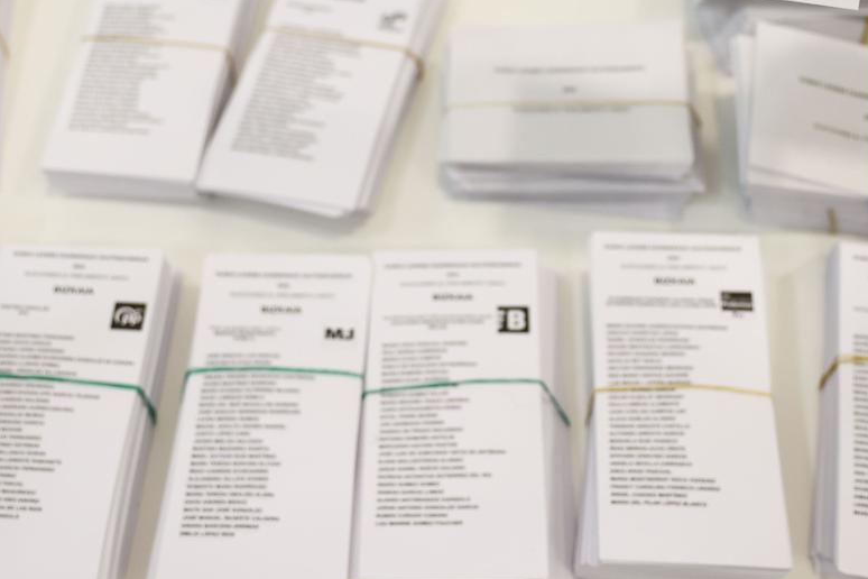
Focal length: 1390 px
The green rubber band seen at (477, 383) — real length? Write numbers in words.

Eleven centimetres

Roughly how far is the green rubber band seen at (477, 383) from the stack of ballot papers seen at (464, 429) in the actual scene? Write numbers in words.

Three centimetres

Please tell me the depth of the green rubber band seen at (477, 383) as seen from the camera. Write numbers in words.

Seventy-eight centimetres

